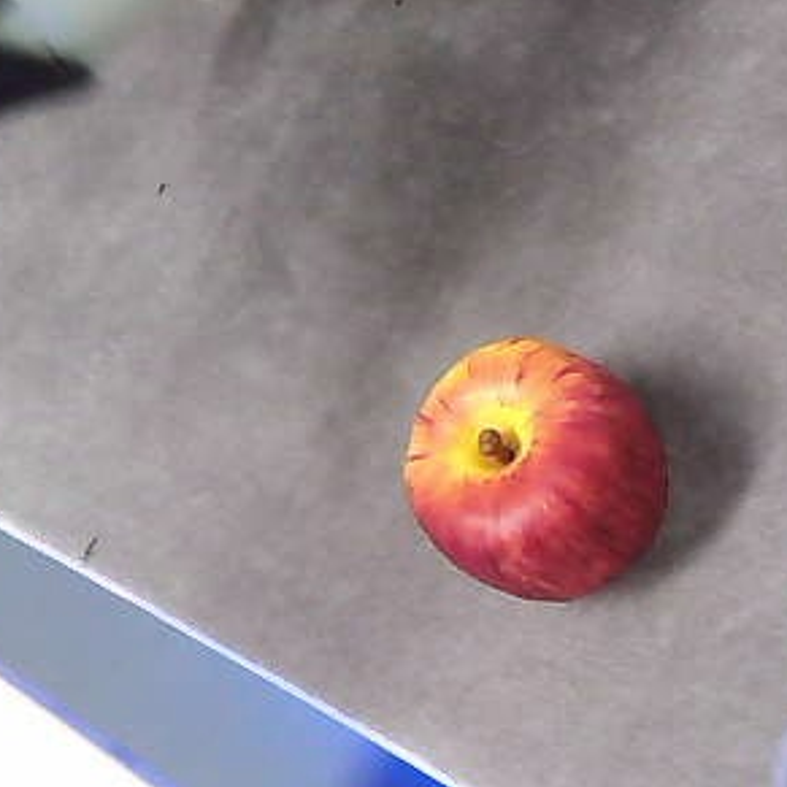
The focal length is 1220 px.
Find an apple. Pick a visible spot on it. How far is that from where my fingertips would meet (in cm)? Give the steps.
Where the fingertips would meet: pixel (369, 761), depth ~ 13.4 cm
Apple: pixel (539, 463), depth ~ 31.9 cm
Forward = object depth - fingertip depth = 31.9 - 13.4 = 18.5 cm
Right of the fingertips ~ 4.4 cm
Down from the fingertips ~ -4.2 cm
Distance = sqrt(forward**2 + right**2 + down**2) = sqrt(18.5**2 + 4.4**2 + (-4.2)**2) = 19.5 cm
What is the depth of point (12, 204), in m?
0.551
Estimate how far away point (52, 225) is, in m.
0.534
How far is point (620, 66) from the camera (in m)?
0.425
